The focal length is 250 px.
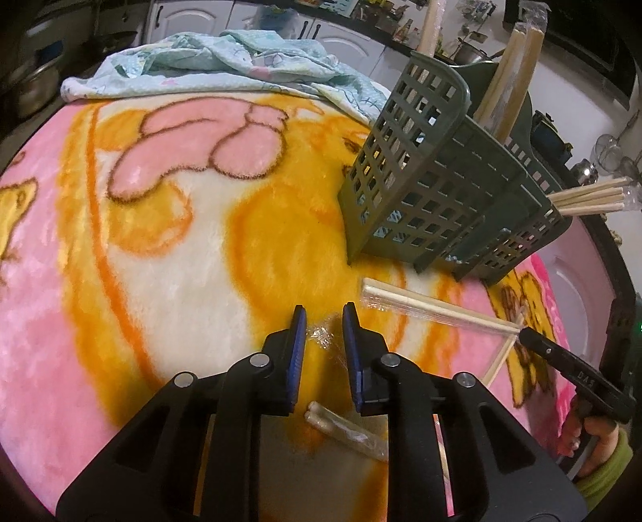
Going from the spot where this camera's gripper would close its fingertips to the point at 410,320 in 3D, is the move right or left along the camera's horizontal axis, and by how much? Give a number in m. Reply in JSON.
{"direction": "right", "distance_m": 0.057}

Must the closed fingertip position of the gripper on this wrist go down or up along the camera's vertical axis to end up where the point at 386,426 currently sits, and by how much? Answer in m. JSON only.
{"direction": "down", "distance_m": 0.053}

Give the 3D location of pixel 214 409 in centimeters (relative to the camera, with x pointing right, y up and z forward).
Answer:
(-3.4, -4.9, 6.3)

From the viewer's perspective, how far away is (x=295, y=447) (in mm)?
84

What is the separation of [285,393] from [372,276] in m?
0.10

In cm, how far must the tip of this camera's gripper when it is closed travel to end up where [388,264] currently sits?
6.4

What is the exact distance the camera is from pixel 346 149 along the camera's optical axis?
0.23 metres

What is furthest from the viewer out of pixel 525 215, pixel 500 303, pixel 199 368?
pixel 500 303

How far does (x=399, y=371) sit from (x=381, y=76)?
4.506 feet

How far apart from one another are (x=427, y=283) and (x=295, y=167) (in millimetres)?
134

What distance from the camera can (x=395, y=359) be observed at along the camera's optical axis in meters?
0.07

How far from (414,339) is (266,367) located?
0.10 metres

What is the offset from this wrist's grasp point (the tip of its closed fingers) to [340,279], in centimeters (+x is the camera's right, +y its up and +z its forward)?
(1.1, 2.1, 1.2)

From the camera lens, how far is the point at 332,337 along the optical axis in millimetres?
121

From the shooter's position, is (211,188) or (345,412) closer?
(345,412)

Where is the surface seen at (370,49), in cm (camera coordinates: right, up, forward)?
(26.2, 109.1, 94.9)

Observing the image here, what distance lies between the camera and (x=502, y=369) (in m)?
0.15

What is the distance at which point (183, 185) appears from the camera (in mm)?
136

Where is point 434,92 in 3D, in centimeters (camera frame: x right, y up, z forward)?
(5.3, 7.6, 8.8)

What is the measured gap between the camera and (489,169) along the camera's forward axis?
0.10 m

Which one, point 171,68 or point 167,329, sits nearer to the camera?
point 167,329

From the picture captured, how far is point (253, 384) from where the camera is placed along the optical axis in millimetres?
67

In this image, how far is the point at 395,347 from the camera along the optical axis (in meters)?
0.13

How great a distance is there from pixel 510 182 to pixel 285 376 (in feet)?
0.47

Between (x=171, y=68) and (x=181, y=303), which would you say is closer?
(x=181, y=303)

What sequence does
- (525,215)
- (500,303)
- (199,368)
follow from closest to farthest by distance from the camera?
(199,368), (525,215), (500,303)

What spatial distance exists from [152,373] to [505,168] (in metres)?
0.19
